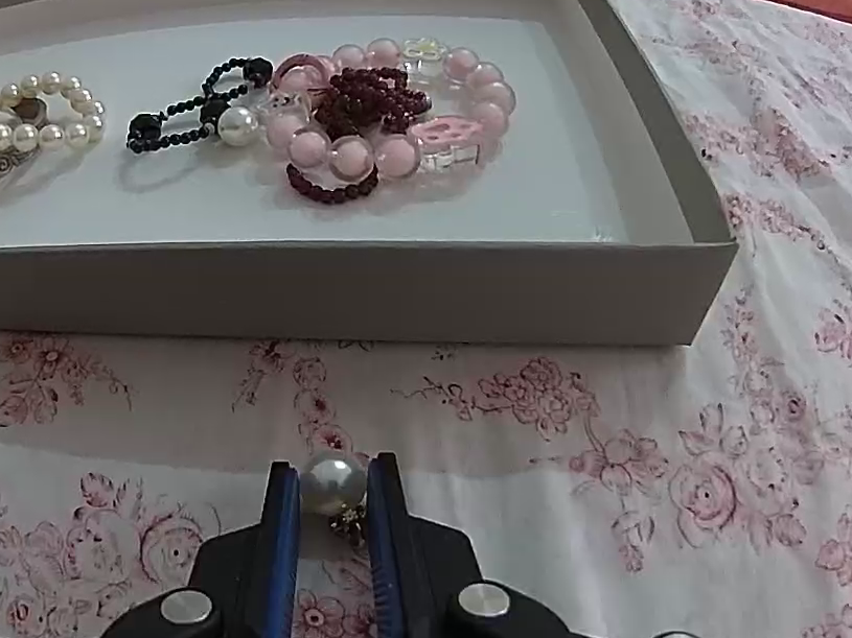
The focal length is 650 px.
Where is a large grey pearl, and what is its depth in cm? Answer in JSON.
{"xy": [331, 482], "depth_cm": 12.1}
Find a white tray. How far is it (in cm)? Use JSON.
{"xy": [609, 152], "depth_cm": 18.8}
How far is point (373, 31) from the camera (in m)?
0.253
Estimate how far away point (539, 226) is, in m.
0.172
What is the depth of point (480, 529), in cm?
12.2
